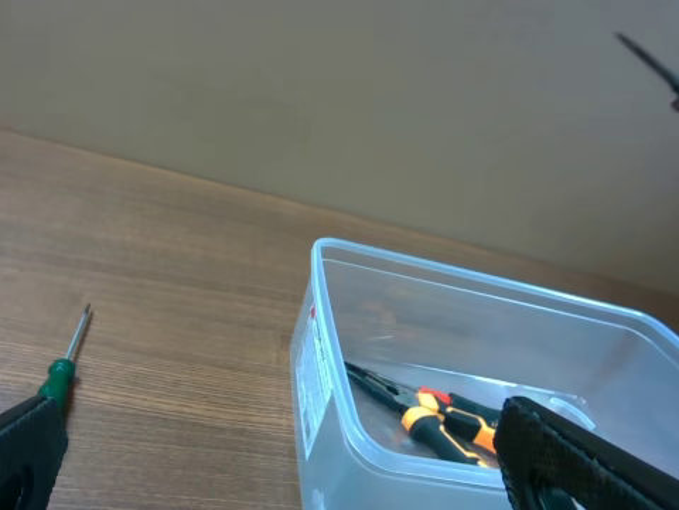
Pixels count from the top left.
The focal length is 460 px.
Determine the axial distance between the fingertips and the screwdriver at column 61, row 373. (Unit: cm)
About 15 cm
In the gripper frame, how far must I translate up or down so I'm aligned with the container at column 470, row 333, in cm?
16 cm down
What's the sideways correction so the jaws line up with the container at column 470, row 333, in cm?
16 cm right
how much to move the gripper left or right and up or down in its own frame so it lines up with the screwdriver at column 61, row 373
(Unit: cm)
13 cm left, 11 cm down
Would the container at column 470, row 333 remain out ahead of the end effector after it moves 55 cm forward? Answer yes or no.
No
